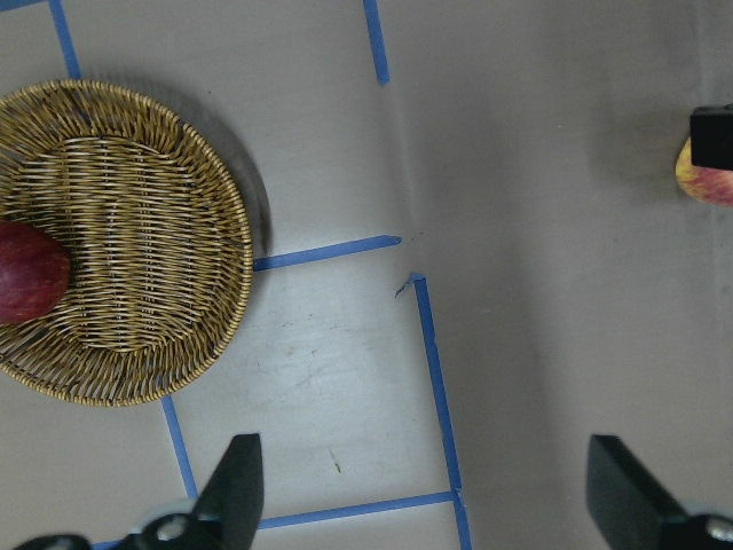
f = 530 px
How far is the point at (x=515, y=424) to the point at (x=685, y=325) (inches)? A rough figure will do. 6 inches
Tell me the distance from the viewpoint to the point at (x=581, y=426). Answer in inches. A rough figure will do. Roughly 18 inches from the viewpoint.
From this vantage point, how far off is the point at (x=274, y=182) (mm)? The point at (x=274, y=182) sits about 426 millimetres away.
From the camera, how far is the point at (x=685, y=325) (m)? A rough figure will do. It's roughly 0.44 metres from the lens.
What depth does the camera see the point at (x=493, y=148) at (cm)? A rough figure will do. I'd say 42 centimetres.
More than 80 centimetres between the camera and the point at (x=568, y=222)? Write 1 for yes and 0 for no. 0
